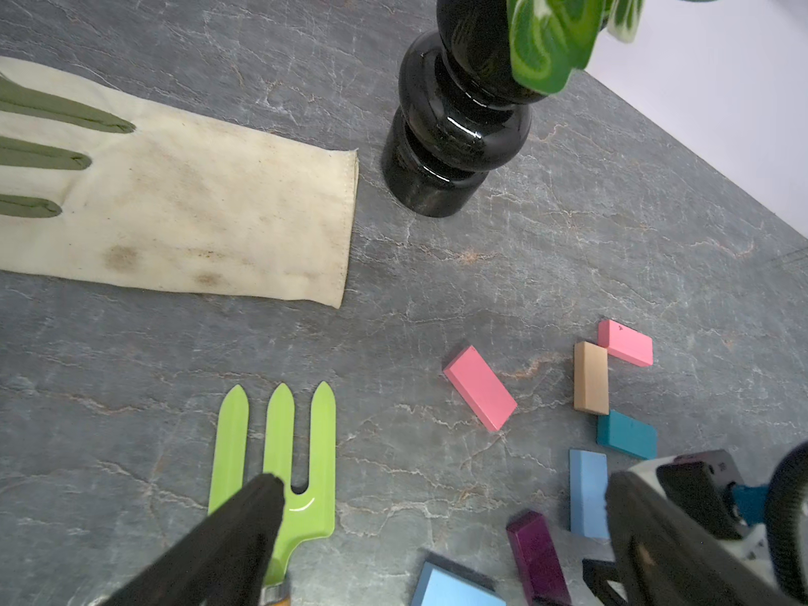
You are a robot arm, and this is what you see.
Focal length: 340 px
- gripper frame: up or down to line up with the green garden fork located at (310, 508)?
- You'd move down.
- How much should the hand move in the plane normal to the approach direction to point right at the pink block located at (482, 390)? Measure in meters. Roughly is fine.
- Shift 0.04 meters to the right and 0.09 meters down.
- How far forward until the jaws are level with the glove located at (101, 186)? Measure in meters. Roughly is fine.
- 0.16 meters forward.
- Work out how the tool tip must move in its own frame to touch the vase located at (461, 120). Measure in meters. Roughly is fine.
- The TCP reaches the vase located at (461, 120) after a tool-frame translation of 0.02 meters to the right, 0.08 meters up and 0.19 meters forward.
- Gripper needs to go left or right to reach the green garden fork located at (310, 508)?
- Looks like left.
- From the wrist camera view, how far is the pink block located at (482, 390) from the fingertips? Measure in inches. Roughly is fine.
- Close to 7 inches.
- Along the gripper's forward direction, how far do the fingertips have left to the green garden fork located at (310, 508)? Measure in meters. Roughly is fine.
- Approximately 0.07 meters.
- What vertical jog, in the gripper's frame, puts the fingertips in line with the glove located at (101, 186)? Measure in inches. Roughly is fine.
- The TCP, moving up or down in the tool frame to center on the glove located at (101, 186), needs to go 2 inches up.
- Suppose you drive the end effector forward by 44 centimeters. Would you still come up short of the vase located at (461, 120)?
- nope
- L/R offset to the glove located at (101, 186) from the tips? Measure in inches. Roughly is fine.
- That's 8 inches to the left.
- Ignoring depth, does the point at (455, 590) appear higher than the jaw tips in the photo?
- Nope.
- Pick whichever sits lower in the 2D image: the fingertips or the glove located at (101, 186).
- The fingertips are lower in the 2D image.
